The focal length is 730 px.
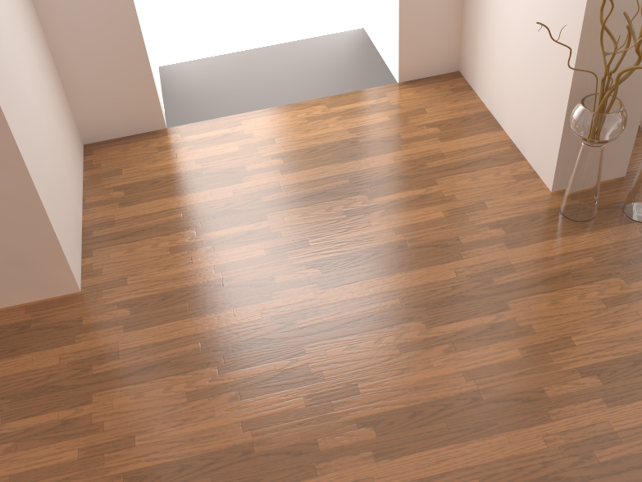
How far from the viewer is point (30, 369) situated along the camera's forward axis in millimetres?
2745

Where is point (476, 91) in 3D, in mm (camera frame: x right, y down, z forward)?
(824, -793, 3902)

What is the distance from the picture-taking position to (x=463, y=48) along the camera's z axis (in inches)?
156

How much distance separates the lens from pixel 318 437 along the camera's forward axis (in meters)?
2.45

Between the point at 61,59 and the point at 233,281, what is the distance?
1.48m

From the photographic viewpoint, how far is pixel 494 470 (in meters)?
2.32

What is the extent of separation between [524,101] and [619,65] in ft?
2.22

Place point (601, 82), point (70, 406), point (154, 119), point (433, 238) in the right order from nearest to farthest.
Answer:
point (70, 406)
point (601, 82)
point (433, 238)
point (154, 119)

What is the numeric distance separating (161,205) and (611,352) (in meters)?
2.03

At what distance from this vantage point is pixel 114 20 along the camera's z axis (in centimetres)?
344

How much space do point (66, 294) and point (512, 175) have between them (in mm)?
2062

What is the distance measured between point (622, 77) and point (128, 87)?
2.31m

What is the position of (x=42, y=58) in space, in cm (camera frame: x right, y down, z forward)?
(-126, -83, 325)

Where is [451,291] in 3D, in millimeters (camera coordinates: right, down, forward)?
(513, 199, 2891)

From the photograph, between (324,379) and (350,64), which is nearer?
(324,379)

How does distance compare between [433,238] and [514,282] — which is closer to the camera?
[514,282]

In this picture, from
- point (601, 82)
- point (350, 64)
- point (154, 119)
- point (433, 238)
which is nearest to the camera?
point (601, 82)

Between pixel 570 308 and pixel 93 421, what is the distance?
181cm

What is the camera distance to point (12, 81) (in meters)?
2.64

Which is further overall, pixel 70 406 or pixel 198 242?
pixel 198 242

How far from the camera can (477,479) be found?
2303mm

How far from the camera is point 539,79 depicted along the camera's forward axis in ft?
10.4

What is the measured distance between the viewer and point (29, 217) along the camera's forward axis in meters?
2.73
